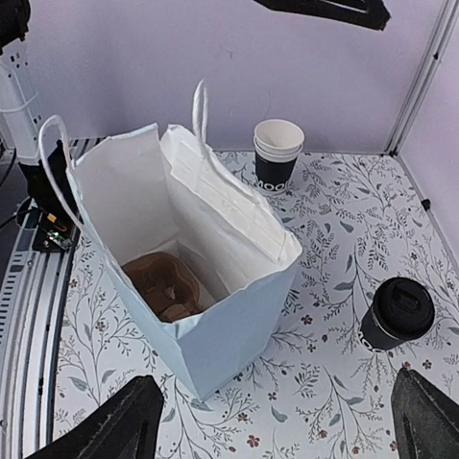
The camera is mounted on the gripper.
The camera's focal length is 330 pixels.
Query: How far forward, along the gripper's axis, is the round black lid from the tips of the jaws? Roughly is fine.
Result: Roughly 24 cm
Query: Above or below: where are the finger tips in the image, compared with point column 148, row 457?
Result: Above
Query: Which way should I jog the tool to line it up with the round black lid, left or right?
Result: Right
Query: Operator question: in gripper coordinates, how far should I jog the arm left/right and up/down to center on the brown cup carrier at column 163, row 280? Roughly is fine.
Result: 16 cm left; 18 cm down
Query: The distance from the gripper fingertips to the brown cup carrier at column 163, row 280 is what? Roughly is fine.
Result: Roughly 41 cm
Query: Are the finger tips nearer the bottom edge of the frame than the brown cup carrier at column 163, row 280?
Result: Yes
